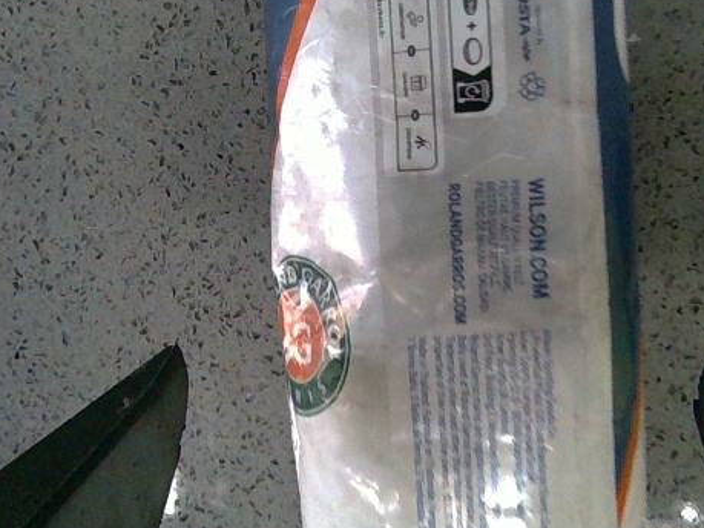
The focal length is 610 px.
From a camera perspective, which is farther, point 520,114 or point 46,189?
point 46,189

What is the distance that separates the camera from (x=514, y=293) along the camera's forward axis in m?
0.096

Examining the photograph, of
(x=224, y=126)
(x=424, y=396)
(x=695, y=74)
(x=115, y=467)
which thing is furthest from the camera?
(x=224, y=126)

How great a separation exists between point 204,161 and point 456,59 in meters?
0.104

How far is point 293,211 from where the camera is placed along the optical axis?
0.108m

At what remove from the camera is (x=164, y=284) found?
0.184m

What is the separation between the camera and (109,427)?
0.261 ft

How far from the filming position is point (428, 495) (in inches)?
4.03

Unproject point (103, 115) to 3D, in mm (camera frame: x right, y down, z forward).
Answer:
(-74, -44, 183)

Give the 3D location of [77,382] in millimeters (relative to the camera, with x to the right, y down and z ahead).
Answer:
(-84, 36, 193)

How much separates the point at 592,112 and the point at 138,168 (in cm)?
13.4

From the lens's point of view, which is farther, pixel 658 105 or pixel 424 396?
pixel 658 105

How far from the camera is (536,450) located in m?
0.099

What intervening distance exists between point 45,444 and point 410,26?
7.6 cm

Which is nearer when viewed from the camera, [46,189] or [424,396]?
[424,396]

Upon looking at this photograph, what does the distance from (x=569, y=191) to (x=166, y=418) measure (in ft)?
0.233

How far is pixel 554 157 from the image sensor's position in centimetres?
9.4

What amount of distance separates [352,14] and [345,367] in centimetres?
5.8

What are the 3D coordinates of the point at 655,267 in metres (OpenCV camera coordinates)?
(0.079, 0.001, 0.155)

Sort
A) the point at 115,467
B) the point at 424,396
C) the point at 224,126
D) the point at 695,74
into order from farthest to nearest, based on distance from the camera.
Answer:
the point at 224,126 > the point at 695,74 > the point at 424,396 > the point at 115,467

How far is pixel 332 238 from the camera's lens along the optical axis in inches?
4.06

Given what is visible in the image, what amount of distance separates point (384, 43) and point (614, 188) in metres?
0.045

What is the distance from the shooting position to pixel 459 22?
9.1 cm
